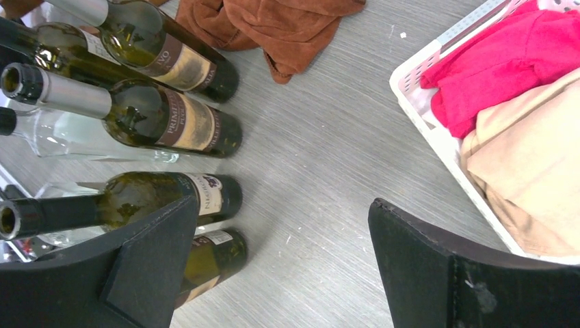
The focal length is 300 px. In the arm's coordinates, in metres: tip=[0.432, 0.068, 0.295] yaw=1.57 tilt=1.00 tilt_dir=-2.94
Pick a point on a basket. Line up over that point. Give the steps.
Basket: pixel (440, 139)
Going straight down, the gripper lands at: (343, 198)
Gap right in the picture ≈ 0.118 m
Gap up in the picture ≈ 0.068 m
Picture right, in the arm's axes = (cos(yaw), sin(yaw)) = (cos(1.57), sin(1.57)) = (0.001, 1.000)
Picture up, in the arm's axes = (-sin(yaw), cos(yaw)) = (-1.000, 0.001)
Move = gap right × picture right + gap up × picture up = 0.118 × (0.001, 1.000) + 0.068 × (-1.000, 0.001) = (-0.068, 0.118) m
Goal = tip + move = (0.432, 0.068) + (-0.068, 0.118) = (0.364, 0.186) m
Distance to move = √((-0.068)² + 0.118²) = 0.136 m
Lined up to begin with (within 0.02 m)? 0.136 ≥ 0.02, so no
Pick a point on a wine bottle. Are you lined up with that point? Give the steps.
Wine bottle: pixel (135, 193)
Going straight down, the gripper lands at: (343, 198)
Gap right in the picture ≈ -0.178 m
Gap up in the picture ≈ 0.006 m
Picture right, in the arm's axes = (cos(yaw), sin(yaw)) = (cos(1.57), sin(1.57)) = (0.001, 1.000)
Picture up, in the arm's axes = (-sin(yaw), cos(yaw)) = (-1.000, 0.001)
Move = gap right × picture right + gap up × picture up = -0.178 × (0.001, 1.000) + 0.006 × (-1.000, 0.001) = (-0.006, -0.178) m
Goal = tip + move = (0.432, 0.068) + (-0.006, -0.178) = (0.426, -0.110) m
Distance to move = √((-0.006)² + (-0.178)²) = 0.178 m
Lined up (within 0.02 m)? 0.178 ≥ 0.02, so no
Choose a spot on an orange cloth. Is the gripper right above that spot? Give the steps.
Orange cloth: pixel (288, 26)
Going straight down, the gripper lands at: (343, 198)
Gap right in the picture ≈ -0.069 m
Gap up in the picture ≈ 0.248 m
Picture right, in the arm's axes = (cos(yaw), sin(yaw)) = (cos(1.57), sin(1.57)) = (0.001, 1.000)
Picture up, in the arm's axes = (-sin(yaw), cos(yaw)) = (-1.000, 0.001)
Move = gap right × picture right + gap up × picture up = -0.069 × (0.001, 1.000) + 0.248 × (-1.000, 0.001) = (-0.248, -0.069) m
Goal = tip + move = (0.432, 0.068) + (-0.248, -0.069) = (0.184, -0.001) m
Distance to move = √((-0.248)² + (-0.069)²) = 0.257 m
Lined up (within 0.02 m)? 0.257 ≥ 0.02, so no
